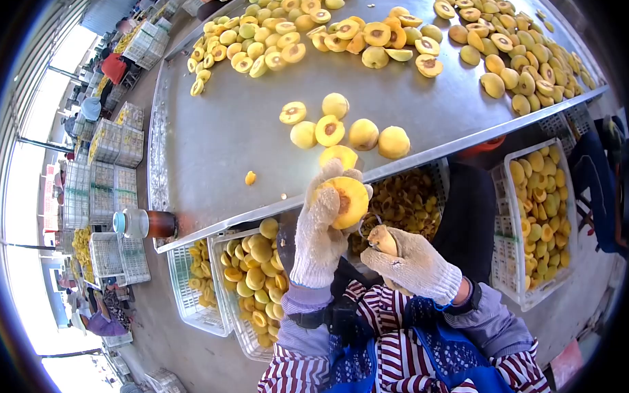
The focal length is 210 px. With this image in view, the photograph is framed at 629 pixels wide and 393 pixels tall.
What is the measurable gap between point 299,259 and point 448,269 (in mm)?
189

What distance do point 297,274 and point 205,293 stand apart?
955mm

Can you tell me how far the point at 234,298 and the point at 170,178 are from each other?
54.1cm

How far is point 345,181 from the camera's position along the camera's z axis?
249 millimetres

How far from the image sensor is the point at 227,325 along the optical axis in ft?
2.29

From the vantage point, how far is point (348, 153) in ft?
1.35

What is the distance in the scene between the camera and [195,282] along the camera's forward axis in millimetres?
897

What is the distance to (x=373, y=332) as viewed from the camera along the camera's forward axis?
0.31m

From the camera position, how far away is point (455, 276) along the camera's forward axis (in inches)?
7.72

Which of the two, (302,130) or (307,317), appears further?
(302,130)

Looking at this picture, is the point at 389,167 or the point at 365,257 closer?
the point at 365,257

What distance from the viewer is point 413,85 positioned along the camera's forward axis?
16.27 inches

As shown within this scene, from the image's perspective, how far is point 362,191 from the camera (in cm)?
25.1

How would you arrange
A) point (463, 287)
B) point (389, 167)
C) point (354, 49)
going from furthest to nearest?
point (354, 49)
point (389, 167)
point (463, 287)

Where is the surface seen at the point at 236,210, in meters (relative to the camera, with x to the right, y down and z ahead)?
(-0.211, 0.039, 0.544)

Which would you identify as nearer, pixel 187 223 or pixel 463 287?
pixel 463 287

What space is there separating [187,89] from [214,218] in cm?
60.1

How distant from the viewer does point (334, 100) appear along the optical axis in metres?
0.44

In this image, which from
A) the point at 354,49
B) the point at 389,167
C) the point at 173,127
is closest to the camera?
the point at 389,167

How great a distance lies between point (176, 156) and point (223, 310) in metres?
0.64

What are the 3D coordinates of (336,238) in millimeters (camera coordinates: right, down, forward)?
(30, 57, 282)

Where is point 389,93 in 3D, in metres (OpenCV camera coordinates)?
(0.180, -0.244, 0.437)

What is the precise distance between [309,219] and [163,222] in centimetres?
65.5
